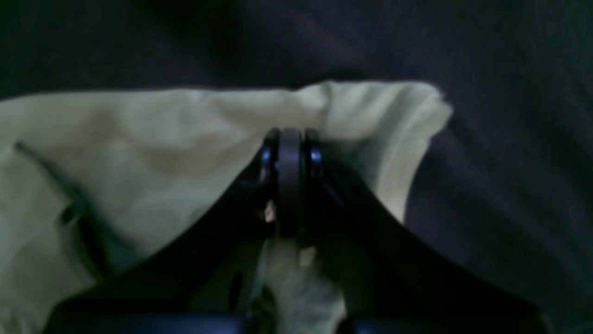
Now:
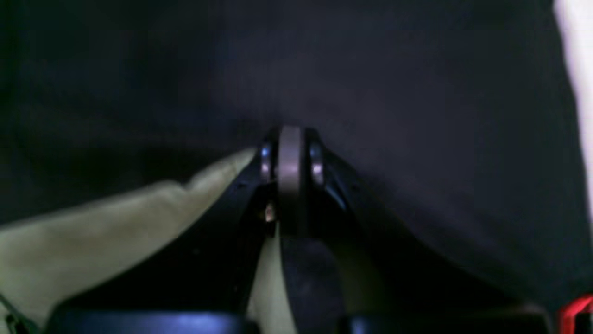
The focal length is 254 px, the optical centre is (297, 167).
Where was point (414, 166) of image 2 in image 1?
[586, 117]
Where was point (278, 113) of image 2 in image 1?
[444, 15]
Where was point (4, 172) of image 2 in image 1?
[110, 38]
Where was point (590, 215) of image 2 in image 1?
out of view
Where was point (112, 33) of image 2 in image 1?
out of view
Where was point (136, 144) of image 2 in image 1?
[263, 27]
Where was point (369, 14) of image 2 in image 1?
out of view
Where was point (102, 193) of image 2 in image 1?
[218, 82]
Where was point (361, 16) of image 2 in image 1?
out of view
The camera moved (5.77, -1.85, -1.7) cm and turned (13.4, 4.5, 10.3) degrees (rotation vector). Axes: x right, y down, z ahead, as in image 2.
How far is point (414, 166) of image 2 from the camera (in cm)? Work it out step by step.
Same point in image 1: (586, 117)
Lens distortion: too large to triangulate
Depth: about 15.8 cm
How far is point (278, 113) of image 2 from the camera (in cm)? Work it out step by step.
Same point in image 1: (444, 15)
Lens distortion: small
Corrected for the turn = (444, 15) rotated by (-13.4, -4.5, -10.3) degrees = (385, 72)
Disparity in x = 385 - 278 = 107 px
Pixels from centre = 385 - 297 = 88 px
Depth = (focal length * move right - pixels from centre * move ahead) / disparity = (254 * 5.77 - 88 * (-1.7)) / 107 = (1465.58 - (-149.6)) / 107 = 1615.18 / 107 = 15.1 cm
